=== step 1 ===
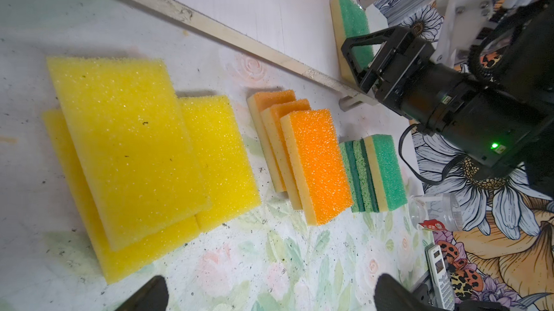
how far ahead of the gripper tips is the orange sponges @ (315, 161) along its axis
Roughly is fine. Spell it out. fifteen centimetres
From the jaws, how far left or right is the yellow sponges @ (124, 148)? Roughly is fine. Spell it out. ten centimetres left
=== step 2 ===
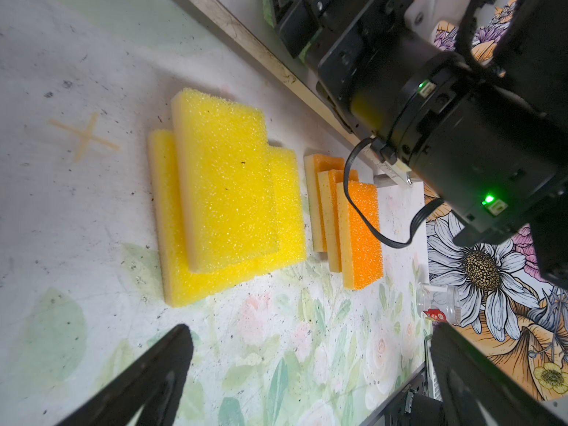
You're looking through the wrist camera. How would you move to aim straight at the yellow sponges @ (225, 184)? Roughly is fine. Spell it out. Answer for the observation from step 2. six centimetres left / two centimetres up
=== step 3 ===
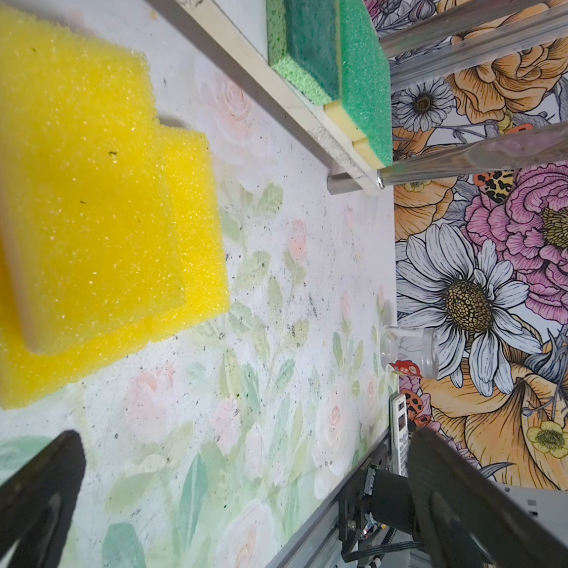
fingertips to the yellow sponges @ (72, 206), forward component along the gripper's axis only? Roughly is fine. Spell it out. six centimetres
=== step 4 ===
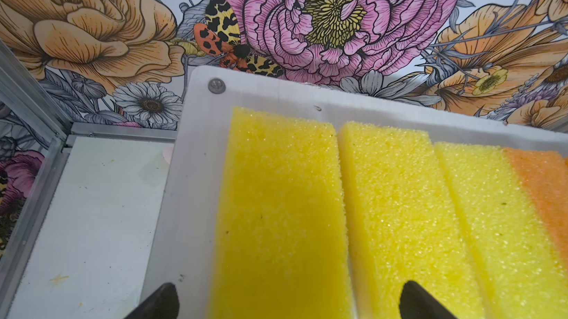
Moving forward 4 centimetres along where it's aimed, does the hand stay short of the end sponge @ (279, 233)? no
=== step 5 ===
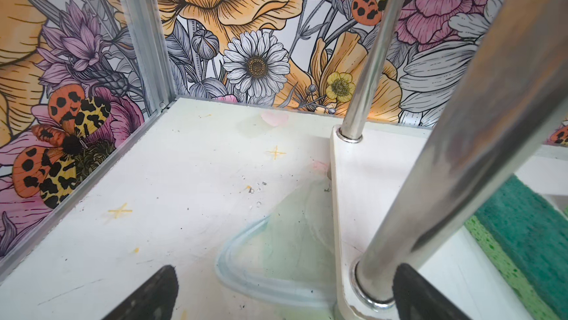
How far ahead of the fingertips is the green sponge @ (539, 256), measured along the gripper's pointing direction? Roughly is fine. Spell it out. four centimetres
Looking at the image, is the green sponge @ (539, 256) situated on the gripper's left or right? right
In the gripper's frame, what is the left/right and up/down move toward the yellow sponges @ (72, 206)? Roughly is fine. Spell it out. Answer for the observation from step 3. seven centimetres left / five centimetres up
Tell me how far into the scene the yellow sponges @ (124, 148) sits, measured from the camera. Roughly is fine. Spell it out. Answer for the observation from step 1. fourteen centimetres
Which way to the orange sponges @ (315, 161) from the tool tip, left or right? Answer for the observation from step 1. right
